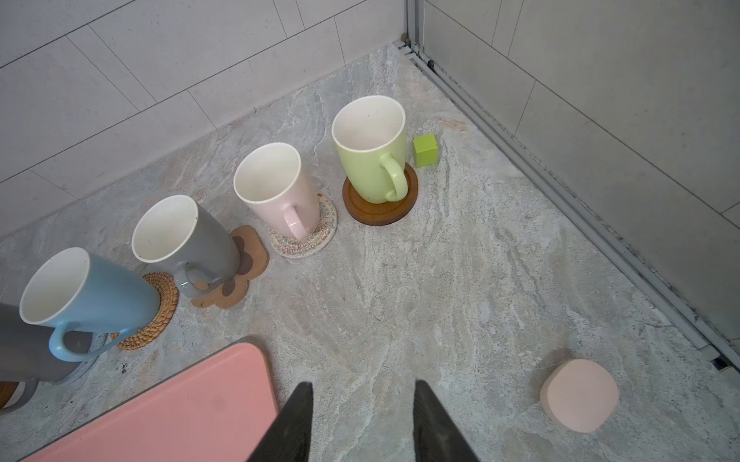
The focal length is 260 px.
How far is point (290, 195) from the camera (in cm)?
27.6
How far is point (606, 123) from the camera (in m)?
0.297
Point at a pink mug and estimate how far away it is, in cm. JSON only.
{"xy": [273, 185], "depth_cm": 33.6}
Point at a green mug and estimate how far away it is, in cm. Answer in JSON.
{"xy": [368, 127], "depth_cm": 32.4}
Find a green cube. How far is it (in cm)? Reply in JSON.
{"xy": [425, 143], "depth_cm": 36.3}
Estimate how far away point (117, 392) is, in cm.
33.4
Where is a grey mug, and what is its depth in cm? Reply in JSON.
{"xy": [165, 231], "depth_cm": 31.9}
